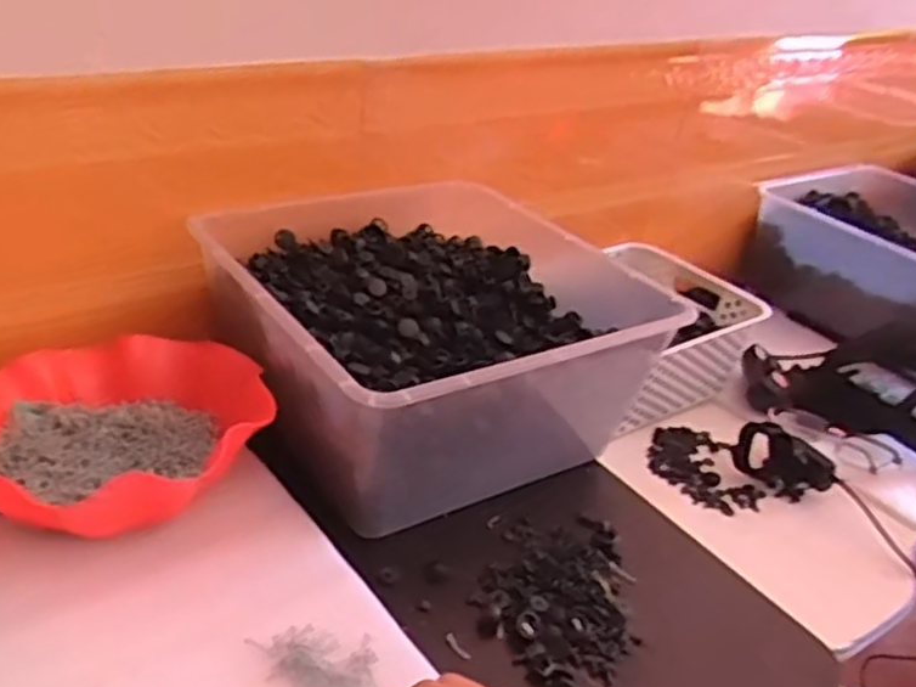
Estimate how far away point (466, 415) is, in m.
0.618
